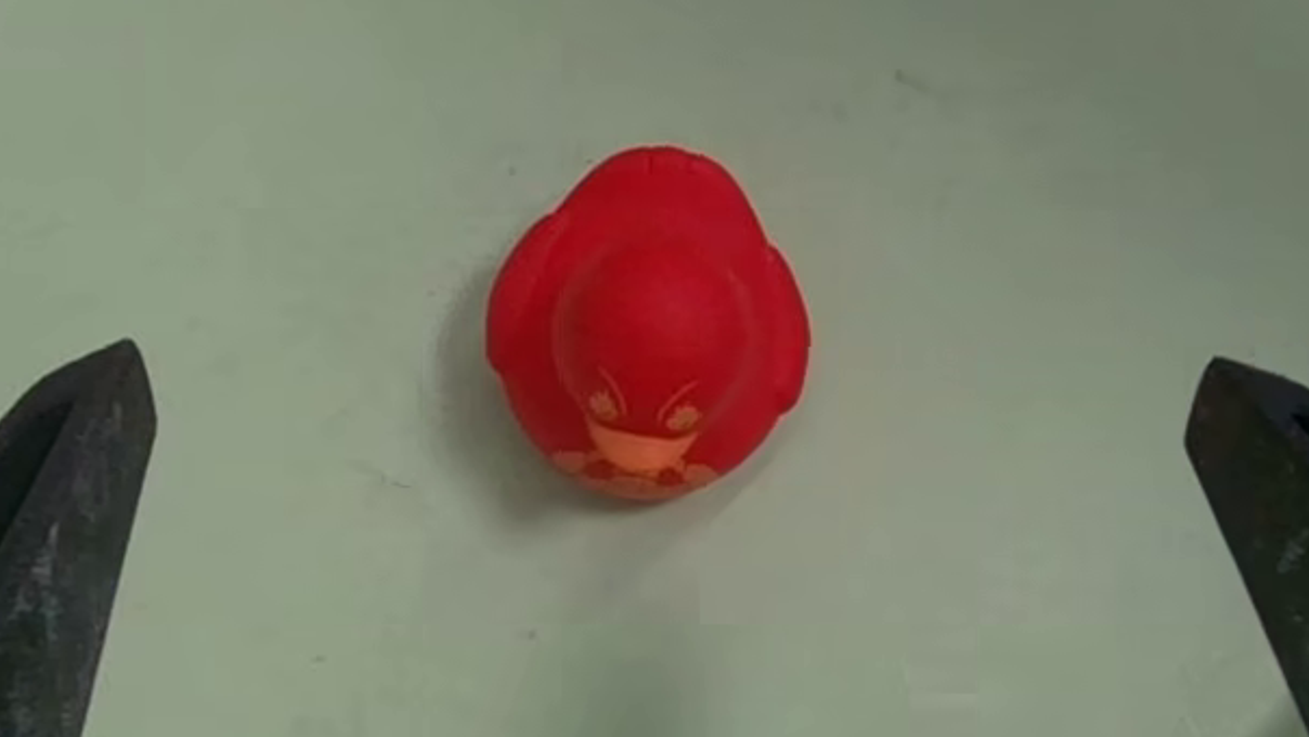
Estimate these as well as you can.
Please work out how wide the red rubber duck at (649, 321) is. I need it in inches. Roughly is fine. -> About 2 in
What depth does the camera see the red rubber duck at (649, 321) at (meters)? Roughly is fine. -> About 0.17 m
